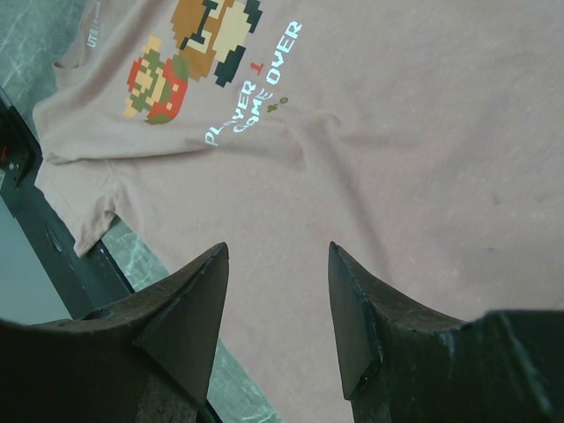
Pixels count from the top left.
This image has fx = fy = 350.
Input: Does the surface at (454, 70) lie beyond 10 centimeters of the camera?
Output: Yes
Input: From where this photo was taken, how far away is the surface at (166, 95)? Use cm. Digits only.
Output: 36.9
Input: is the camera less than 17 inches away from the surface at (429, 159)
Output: Yes
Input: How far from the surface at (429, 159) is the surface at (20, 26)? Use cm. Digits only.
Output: 64.4
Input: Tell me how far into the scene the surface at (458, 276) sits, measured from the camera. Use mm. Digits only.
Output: 233
